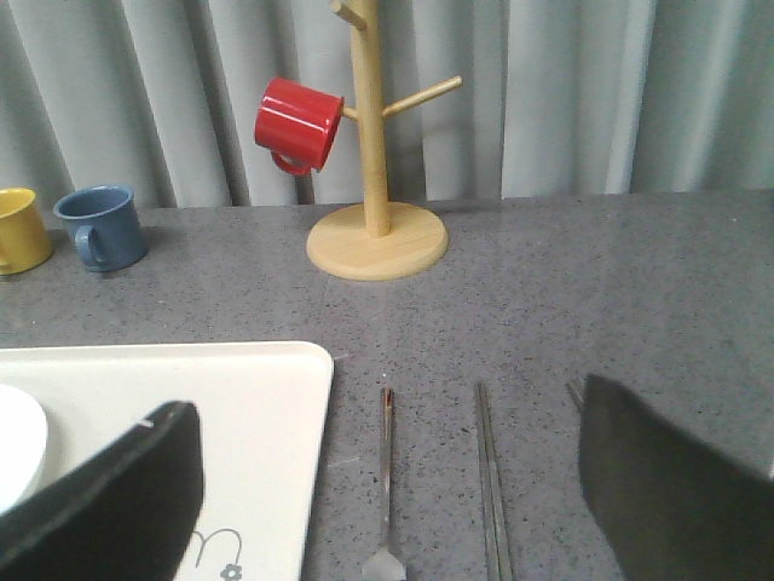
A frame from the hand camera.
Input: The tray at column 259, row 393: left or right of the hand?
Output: Left
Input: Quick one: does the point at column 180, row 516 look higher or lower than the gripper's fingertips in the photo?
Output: Lower
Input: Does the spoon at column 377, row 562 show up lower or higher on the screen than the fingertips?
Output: Lower
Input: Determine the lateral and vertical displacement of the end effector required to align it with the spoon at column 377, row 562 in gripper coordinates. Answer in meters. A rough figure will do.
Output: Left 0.01 meters, then down 0.20 meters
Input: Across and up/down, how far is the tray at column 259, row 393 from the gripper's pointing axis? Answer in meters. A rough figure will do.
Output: Left 0.10 meters, then down 0.17 meters
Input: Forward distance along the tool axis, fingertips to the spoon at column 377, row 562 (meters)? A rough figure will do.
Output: Approx. 0.16 meters
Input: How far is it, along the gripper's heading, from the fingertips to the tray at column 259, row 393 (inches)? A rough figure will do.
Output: Approx. 11 inches
